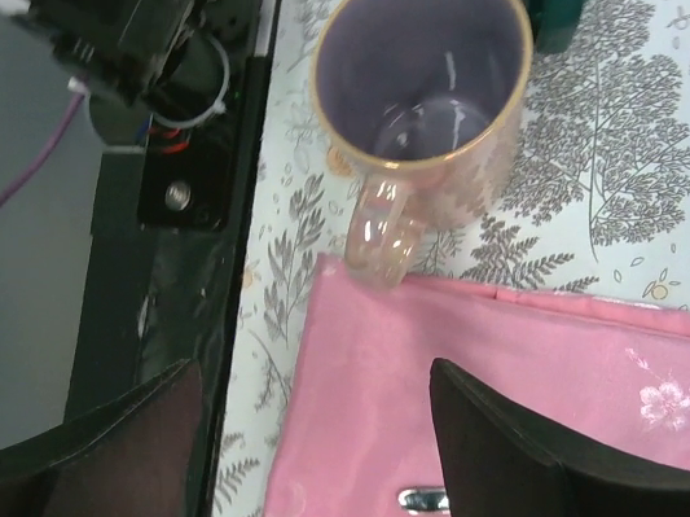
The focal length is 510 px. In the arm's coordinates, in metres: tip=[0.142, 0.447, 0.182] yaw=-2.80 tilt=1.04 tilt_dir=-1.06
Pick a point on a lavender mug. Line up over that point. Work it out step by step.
Lavender mug: at (422, 86)
Spot straight below the gripper: (390, 374)
Gap right in the picture ≈ 0.026 m
Gap up in the picture ≈ 0.153 m
Picture right, in the arm's axes = (cos(yaw), sin(yaw)) = (cos(-2.80), sin(-2.80)) = (-0.942, -0.335)
Picture up, in the arm's axes = (-sin(yaw), cos(yaw)) = (0.335, -0.942)
Move = gap right × picture right + gap up × picture up = 0.026 × (-0.942, -0.335) + 0.153 × (0.335, -0.942) = (0.027, -0.153) m
New position = tip + move = (0.142, 0.447) + (0.027, -0.153) = (0.169, 0.294) m
Length of the move = √(0.027² + (-0.153)²) = 0.155 m
Lined up before the move (within 0.02 m)? 0.155 ≥ 0.02, so no
